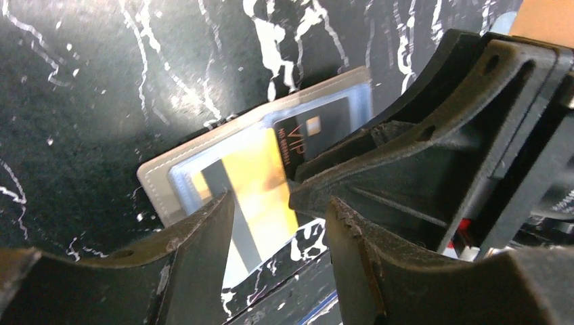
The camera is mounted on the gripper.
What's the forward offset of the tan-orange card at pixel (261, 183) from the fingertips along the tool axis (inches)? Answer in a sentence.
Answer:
The forward distance from the fingertips along the gripper's pointing direction to the tan-orange card at pixel (261, 183) is 0.9 inches.
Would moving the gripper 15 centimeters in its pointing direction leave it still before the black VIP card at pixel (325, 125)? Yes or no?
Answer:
no
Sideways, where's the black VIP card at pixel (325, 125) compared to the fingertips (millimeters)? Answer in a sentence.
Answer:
The lateral move that lines the hand up with the black VIP card at pixel (325, 125) is 31 millimeters to the right.
